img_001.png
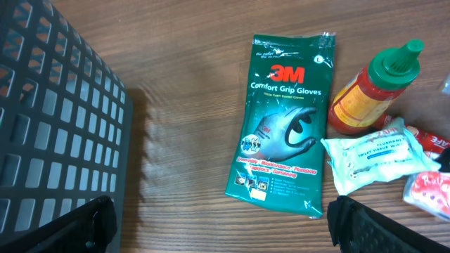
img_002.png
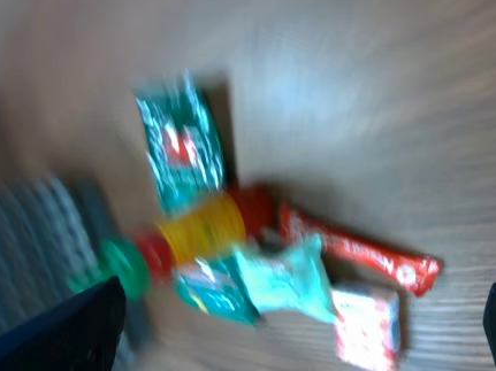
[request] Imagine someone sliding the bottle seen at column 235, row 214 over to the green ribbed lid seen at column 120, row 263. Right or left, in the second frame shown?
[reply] left
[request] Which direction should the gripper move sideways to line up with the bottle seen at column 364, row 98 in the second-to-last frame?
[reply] right
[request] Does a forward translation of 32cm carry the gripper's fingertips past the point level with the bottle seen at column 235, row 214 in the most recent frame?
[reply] yes
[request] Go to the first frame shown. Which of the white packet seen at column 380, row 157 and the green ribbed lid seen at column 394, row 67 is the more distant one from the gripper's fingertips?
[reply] the white packet
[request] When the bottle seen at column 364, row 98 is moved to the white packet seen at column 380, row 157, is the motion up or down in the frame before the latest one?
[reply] down
